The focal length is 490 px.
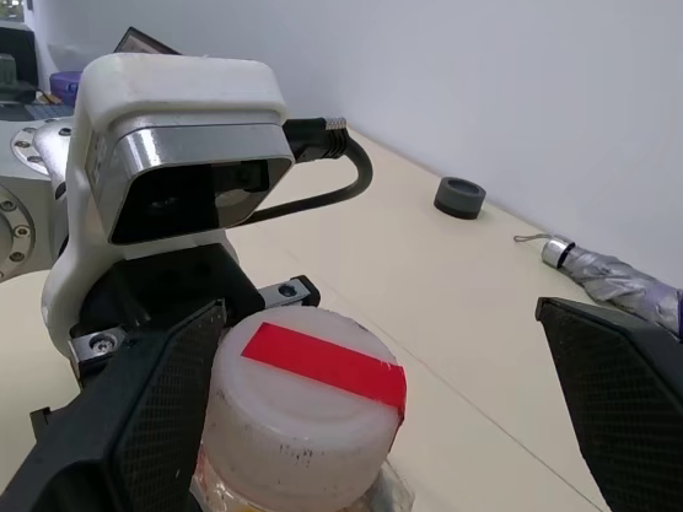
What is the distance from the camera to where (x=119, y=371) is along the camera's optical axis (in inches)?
2.65

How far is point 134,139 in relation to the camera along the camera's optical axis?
0.101 m

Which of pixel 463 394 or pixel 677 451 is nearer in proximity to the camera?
pixel 677 451

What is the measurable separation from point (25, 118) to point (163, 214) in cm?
12.5

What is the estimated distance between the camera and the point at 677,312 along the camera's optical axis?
50.4 centimetres

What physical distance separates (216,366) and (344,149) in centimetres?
9.3

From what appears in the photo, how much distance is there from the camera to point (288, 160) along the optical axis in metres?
0.124

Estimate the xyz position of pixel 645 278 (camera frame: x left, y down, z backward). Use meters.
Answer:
(-0.335, 0.025, -0.539)

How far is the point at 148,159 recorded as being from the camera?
0.101 meters

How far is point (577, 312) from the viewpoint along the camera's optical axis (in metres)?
0.089

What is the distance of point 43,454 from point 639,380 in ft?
0.262

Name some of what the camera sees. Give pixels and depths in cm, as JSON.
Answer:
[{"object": "white cap", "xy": [307, 414], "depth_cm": 9.3}]

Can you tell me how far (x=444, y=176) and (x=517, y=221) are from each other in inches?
5.98

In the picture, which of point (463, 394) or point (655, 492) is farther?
point (463, 394)

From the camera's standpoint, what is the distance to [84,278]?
0.148 metres

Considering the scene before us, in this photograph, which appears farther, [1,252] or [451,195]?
[451,195]

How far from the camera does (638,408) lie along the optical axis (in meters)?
0.071

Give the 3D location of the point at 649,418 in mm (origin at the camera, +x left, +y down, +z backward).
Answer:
(-43, 23, -68)
